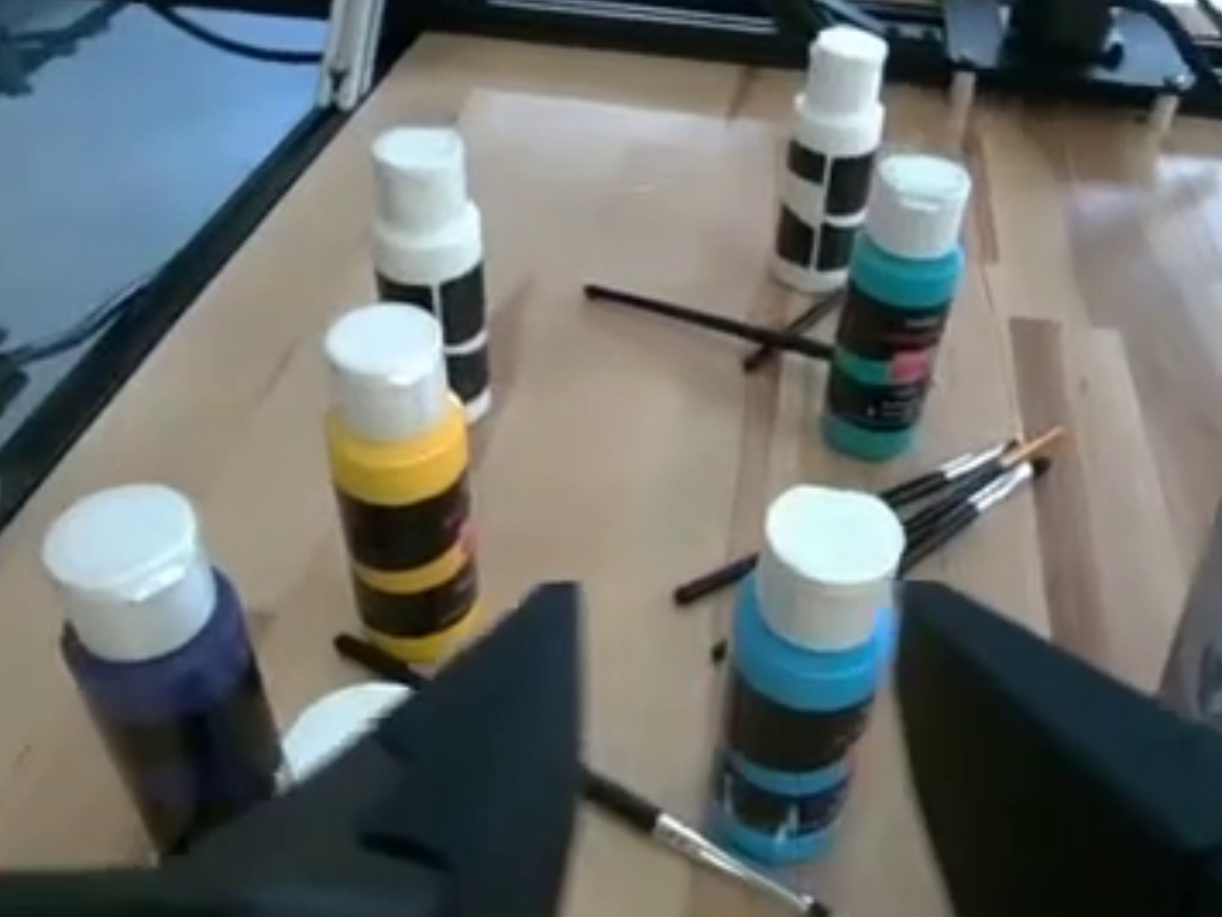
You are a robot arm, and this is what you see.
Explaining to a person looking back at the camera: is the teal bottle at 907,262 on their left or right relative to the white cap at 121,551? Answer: left
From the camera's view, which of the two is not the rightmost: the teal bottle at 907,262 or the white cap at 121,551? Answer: the white cap
